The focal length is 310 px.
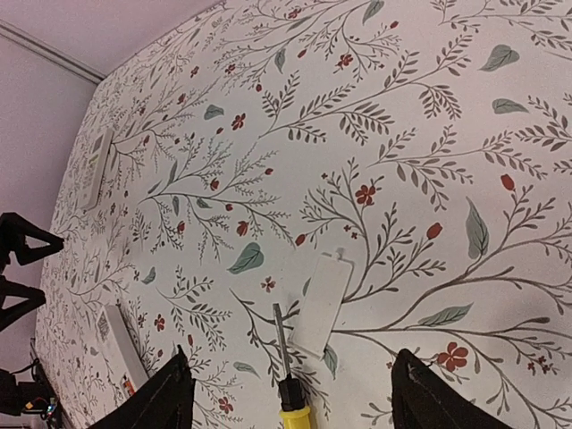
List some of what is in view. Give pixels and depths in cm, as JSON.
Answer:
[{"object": "small white cover", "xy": [322, 303], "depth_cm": 17.7}]

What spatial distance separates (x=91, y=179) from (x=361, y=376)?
1.518 feet

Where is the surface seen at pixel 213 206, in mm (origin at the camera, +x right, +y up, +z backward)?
(-63, 6, -253)

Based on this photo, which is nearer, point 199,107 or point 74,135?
point 199,107

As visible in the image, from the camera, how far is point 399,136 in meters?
0.177

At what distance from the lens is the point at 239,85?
280 millimetres

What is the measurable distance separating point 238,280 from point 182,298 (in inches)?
2.63

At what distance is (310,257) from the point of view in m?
0.191

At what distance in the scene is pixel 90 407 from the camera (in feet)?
1.022

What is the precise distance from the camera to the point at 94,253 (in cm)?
37.9

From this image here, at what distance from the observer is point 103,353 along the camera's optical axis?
1.019ft

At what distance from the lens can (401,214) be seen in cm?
16.5

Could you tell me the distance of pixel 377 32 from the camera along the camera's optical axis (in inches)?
8.07

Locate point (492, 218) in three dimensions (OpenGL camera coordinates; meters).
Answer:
(0.108, -0.003, -0.136)

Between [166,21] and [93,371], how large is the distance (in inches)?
23.46

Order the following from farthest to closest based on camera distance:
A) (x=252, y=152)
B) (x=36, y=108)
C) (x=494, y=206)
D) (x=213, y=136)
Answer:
(x=36, y=108)
(x=213, y=136)
(x=252, y=152)
(x=494, y=206)

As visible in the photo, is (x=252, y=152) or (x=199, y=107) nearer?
(x=252, y=152)

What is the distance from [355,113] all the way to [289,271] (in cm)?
11.5
